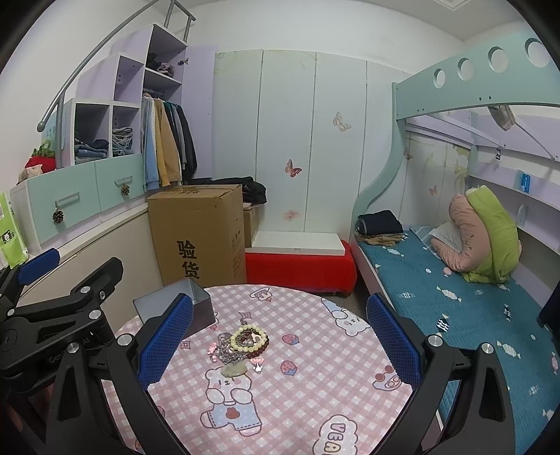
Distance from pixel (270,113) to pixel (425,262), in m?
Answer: 1.494
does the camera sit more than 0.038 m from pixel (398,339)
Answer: Yes
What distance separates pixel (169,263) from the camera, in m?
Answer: 1.072
